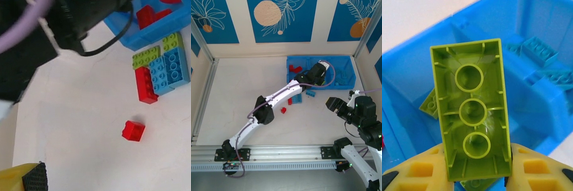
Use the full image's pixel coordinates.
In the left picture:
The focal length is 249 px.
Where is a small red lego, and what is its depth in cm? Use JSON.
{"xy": [133, 131], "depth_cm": 44.0}
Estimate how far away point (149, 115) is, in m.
0.459
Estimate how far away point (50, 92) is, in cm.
72.6
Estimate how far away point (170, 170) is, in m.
0.403
